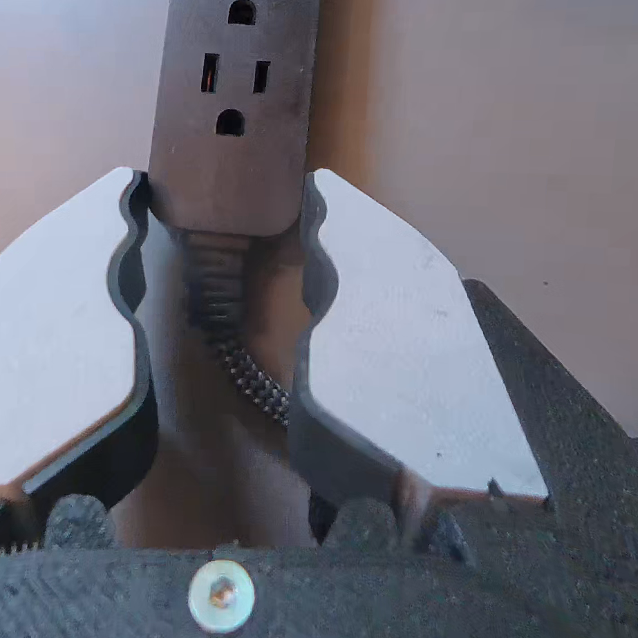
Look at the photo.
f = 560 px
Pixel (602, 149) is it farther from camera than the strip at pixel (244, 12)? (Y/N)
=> Y
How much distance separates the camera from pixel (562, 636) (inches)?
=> 2.3 inches
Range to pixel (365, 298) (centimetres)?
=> 9.3 centimetres
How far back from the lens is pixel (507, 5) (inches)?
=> 6.5 inches
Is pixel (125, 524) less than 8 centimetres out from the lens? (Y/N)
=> N
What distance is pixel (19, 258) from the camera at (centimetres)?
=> 8.9 centimetres
